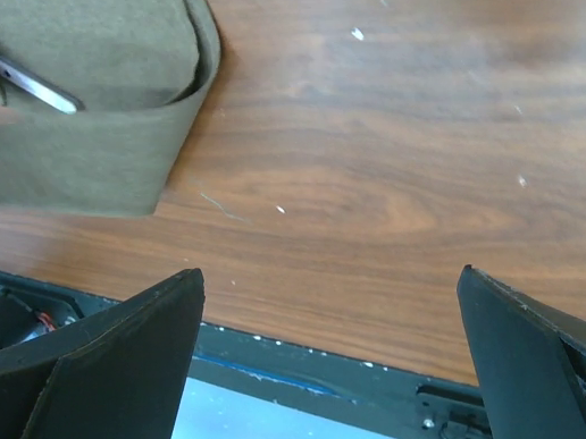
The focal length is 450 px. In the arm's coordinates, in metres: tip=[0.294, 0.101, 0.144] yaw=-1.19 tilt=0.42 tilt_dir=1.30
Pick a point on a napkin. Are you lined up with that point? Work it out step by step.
Napkin: pixel (75, 67)
Going straight down, the gripper lands at: (412, 121)
Offset right in the picture ≈ -0.240 m
Offset up in the picture ≈ 0.008 m
Picture right, in the arm's axes = (cos(yaw), sin(yaw)) = (cos(-1.19), sin(-1.19)) = (0.372, -0.928)
Picture up, in the arm's axes = (-sin(yaw), cos(yaw)) = (0.928, 0.372)
Move = offset right × picture right + offset up × picture up = -0.240 × (0.372, -0.928) + 0.008 × (0.928, 0.372) = (-0.082, 0.226) m
Goal = tip + move = (0.294, 0.101) + (-0.082, 0.226) = (0.212, 0.327) m
Length of the move = √((-0.082)² + 0.226²) = 0.240 m
Lined up (within 0.02 m)? 0.240 ≥ 0.02, so no
